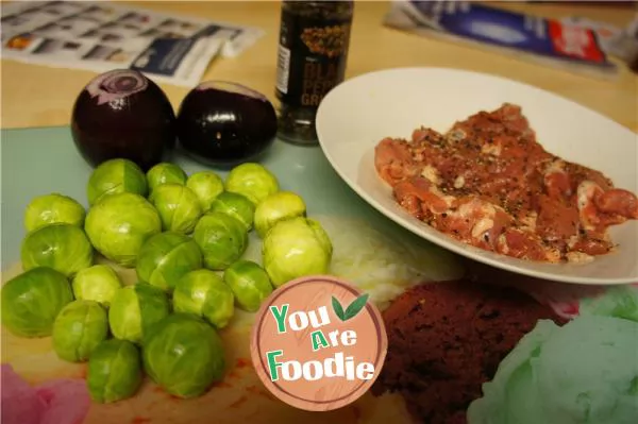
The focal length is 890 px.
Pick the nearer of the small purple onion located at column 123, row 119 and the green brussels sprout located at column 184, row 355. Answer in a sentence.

The green brussels sprout is in front.

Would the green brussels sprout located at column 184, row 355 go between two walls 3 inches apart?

Yep.

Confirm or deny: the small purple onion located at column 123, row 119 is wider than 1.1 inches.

Yep.

